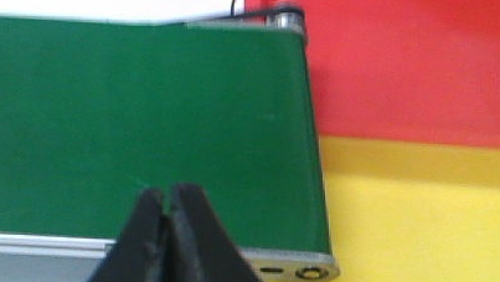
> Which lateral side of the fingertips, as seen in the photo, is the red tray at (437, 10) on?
Right
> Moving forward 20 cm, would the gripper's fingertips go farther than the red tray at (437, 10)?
No
